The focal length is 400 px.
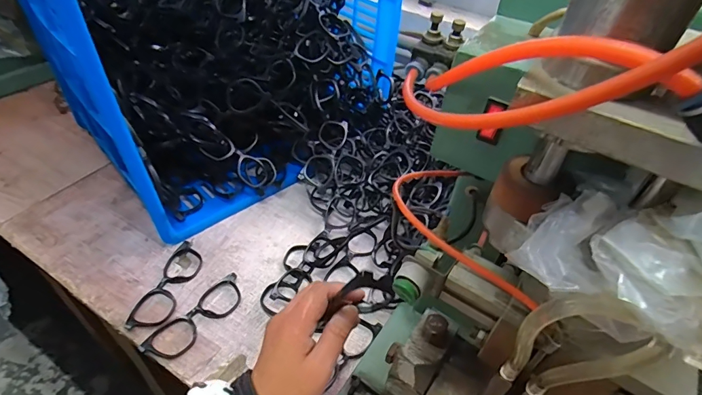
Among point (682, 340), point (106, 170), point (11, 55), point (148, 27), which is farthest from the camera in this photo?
point (11, 55)

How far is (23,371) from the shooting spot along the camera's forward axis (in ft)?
3.80

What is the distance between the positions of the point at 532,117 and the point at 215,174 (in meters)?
0.66

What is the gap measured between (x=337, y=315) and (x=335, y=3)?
0.59m

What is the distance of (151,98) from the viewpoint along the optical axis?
0.58 meters

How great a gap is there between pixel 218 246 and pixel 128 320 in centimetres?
15.3

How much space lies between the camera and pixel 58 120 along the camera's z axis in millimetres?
816

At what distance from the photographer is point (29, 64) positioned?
86.4cm

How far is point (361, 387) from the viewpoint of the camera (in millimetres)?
431

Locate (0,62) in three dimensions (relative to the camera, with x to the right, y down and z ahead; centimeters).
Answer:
(-72.9, -28.0, 83.3)

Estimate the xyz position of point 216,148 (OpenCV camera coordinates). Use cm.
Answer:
(-21.0, -7.7, 62.3)

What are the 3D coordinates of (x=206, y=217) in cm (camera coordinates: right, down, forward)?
(-22.9, 3.2, 63.5)

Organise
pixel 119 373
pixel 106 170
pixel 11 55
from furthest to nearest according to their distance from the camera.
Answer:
1. pixel 119 373
2. pixel 11 55
3. pixel 106 170

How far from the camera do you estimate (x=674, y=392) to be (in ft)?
0.63

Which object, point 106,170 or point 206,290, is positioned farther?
point 106,170

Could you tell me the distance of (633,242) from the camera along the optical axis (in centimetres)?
14.0

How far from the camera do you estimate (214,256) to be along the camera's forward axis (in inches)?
23.47

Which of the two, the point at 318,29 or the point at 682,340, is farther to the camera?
the point at 318,29

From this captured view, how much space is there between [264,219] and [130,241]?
0.653 feet

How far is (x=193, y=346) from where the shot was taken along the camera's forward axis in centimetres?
49.2

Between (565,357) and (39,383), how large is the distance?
143.0 cm

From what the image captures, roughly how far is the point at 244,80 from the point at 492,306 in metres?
0.49

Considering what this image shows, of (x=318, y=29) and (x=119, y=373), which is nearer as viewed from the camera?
(x=318, y=29)
